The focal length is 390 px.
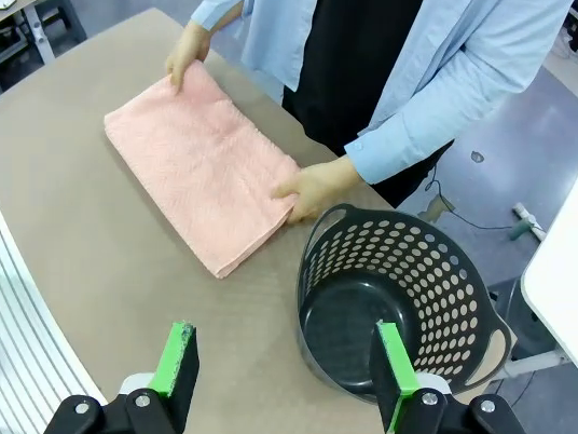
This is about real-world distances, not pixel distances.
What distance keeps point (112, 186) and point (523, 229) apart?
1.818 m

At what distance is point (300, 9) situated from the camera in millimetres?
627

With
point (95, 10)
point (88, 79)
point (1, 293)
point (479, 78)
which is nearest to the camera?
point (479, 78)

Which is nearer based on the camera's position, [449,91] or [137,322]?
[449,91]

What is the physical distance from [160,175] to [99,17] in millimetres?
2218

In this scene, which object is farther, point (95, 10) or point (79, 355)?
point (95, 10)

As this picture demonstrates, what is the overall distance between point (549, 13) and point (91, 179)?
2.637 ft

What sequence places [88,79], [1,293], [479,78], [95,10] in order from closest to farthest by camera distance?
1. [479,78]
2. [1,293]
3. [88,79]
4. [95,10]

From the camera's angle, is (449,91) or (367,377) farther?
(367,377)

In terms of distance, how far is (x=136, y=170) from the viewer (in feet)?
2.210

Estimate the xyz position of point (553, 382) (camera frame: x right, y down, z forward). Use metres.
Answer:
(1.255, 0.760, 1.420)

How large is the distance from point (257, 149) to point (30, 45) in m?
2.266

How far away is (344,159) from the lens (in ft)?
1.959

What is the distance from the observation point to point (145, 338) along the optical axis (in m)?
0.566

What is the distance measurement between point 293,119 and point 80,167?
1.451 ft

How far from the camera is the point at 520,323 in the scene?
113.5cm

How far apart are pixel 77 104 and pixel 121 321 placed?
50.6cm

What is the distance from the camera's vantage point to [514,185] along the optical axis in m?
1.886

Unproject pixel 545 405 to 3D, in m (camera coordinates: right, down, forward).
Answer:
(1.188, 0.846, 1.371)

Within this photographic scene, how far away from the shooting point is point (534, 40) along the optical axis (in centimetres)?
41.5

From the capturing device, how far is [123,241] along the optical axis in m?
0.634

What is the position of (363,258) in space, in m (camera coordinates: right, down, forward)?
(0.114, 0.062, 0.583)

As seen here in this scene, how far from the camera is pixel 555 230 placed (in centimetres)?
75.6
